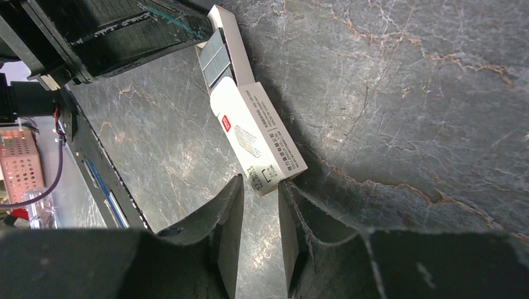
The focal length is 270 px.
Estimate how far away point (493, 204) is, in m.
0.093
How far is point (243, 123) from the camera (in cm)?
14.4
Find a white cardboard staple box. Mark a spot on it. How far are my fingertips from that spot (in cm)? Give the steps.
Where the fingertips would meet: pixel (260, 180), depth ~ 15.0 cm
White cardboard staple box: pixel (259, 138), depth ~ 13.7 cm
Ahead = object depth - fingertip depth = 13.7 - 15.0 = -1.3 cm
Right of the fingertips ~ 0.0 cm
Down from the fingertips ~ -2.3 cm
Total distance = sqrt(ahead**2 + right**2 + down**2) = sqrt((-1.3)**2 + 0.0**2 + (-2.3)**2) = 2.6 cm
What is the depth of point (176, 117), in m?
0.230
